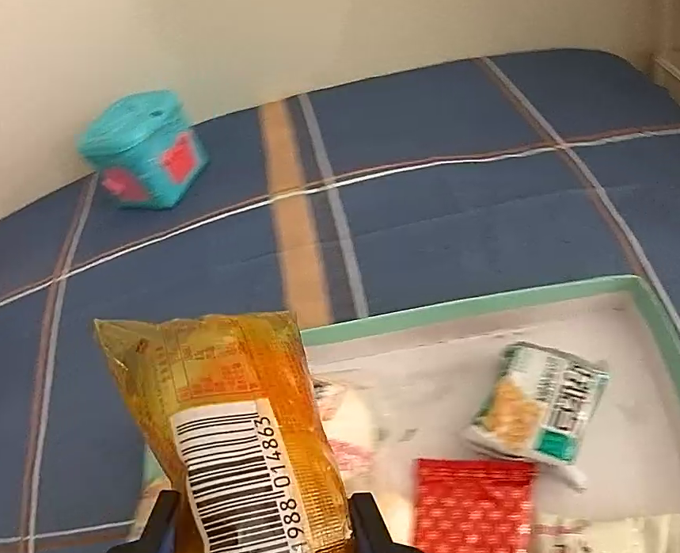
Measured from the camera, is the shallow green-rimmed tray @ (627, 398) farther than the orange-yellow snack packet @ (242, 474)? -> yes
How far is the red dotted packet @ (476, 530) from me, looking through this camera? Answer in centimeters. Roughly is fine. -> ~19 cm
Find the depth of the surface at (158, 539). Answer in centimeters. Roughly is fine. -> ~8 cm
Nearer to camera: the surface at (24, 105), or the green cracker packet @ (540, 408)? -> the green cracker packet @ (540, 408)
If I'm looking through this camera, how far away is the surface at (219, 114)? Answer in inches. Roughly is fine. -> ~19 in
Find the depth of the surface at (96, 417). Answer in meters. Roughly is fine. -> ~0.28 m
